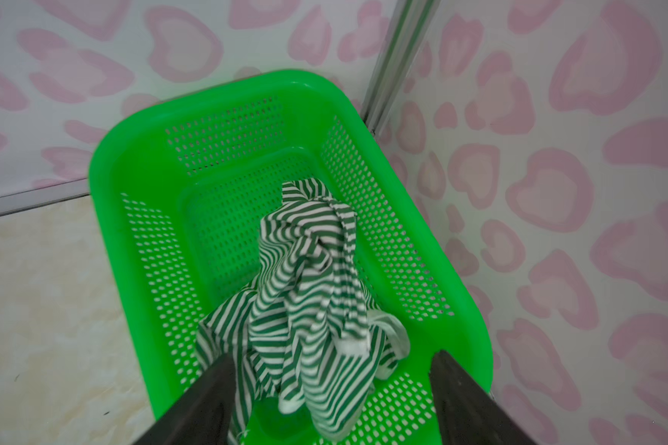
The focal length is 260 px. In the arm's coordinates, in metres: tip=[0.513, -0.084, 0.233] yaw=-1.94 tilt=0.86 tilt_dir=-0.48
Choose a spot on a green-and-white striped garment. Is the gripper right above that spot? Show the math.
Green-and-white striped garment: at (311, 293)
Going straight down, the gripper lands at: (310, 346)
Error right in the image ≈ -0.001 m
Error up in the image ≈ 0.037 m
Image right, in the arm's axes = (cos(yaw), sin(yaw)) = (cos(-1.94), sin(-1.94)) = (-0.361, -0.933)
Image up, in the arm's axes = (-sin(yaw), cos(yaw)) = (0.933, -0.361)
Move = error right × image right + error up × image up = -0.001 × (-0.361, -0.933) + 0.037 × (0.933, -0.361) = (0.035, -0.012) m
New position = tip + move = (0.513, -0.084) + (0.035, -0.012) = (0.548, -0.096) m
Length of the move = √(0.035² + (-0.012)²) = 0.037 m
Lined up (within 0.02 m)? 0.037 ≥ 0.02, so no
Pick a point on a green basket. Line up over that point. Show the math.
Green basket: at (133, 213)
Going straight down, the gripper lands at: (310, 346)
Error right in the image ≈ -0.167 m
Error up in the image ≈ 0.108 m
Image right, in the arm's axes = (cos(yaw), sin(yaw)) = (cos(-1.94), sin(-1.94)) = (-0.361, -0.933)
Image up, in the arm's axes = (-sin(yaw), cos(yaw)) = (0.933, -0.361)
Move = error right × image right + error up × image up = -0.167 × (-0.361, -0.933) + 0.108 × (0.933, -0.361) = (0.161, 0.117) m
New position = tip + move = (0.513, -0.084) + (0.161, 0.117) = (0.674, 0.033) m
Length of the move = √(0.161² + 0.117²) = 0.199 m
Lined up already (within 0.02 m)? 0.199 ≥ 0.02, so no
